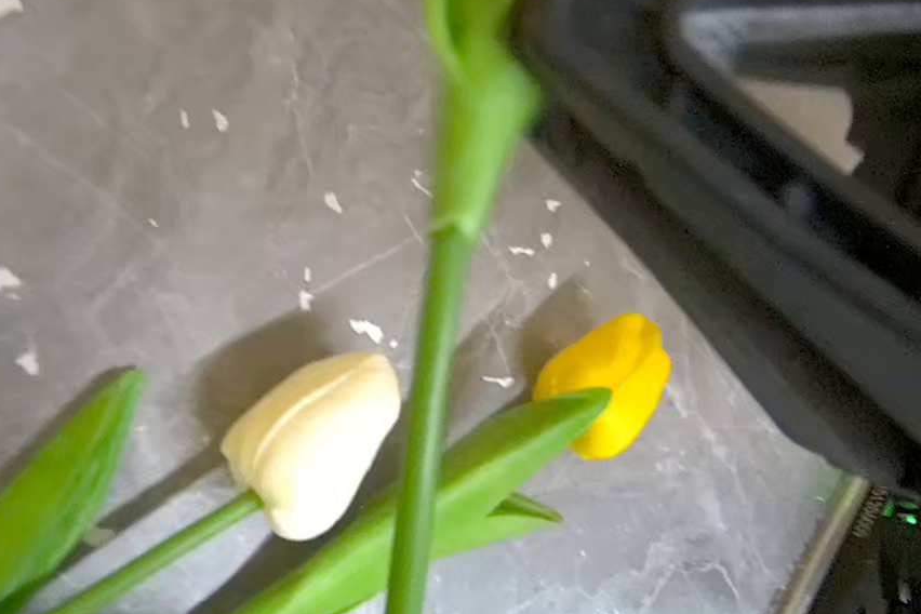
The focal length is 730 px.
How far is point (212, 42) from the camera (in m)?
0.19
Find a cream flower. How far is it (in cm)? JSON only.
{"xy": [311, 442], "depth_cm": 16.1}
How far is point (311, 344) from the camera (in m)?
0.20
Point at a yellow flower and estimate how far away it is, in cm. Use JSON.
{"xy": [609, 383], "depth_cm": 21.9}
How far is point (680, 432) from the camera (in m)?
0.28
